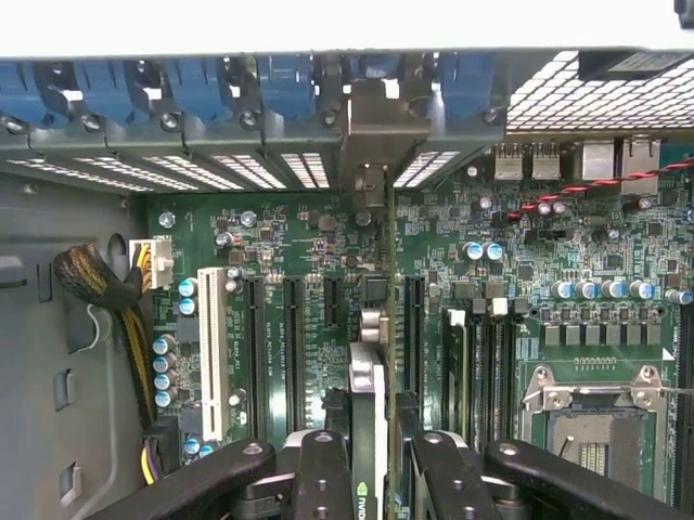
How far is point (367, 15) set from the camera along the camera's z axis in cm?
6.6

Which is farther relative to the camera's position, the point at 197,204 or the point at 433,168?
the point at 197,204

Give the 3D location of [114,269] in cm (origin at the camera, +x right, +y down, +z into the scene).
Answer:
(-11.1, 0.2, 20.3)

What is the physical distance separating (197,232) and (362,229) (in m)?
0.085

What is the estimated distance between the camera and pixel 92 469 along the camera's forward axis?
18.2 centimetres

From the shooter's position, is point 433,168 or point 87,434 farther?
point 87,434

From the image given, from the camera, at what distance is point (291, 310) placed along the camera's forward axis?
0.718 feet

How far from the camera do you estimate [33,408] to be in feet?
0.489

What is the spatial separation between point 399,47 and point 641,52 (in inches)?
1.58

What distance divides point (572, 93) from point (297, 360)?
167mm

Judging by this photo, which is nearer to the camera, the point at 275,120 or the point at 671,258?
the point at 275,120

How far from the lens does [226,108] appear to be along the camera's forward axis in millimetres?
101

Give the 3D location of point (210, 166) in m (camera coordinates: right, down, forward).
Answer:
(-0.045, -0.033, 0.140)

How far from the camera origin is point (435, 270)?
22.0 centimetres

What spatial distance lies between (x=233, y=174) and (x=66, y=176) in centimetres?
5.6

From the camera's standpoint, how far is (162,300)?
221 millimetres

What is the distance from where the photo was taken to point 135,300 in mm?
173

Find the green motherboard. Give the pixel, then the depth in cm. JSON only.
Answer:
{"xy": [521, 255], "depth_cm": 21.9}

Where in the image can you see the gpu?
(369, 391)
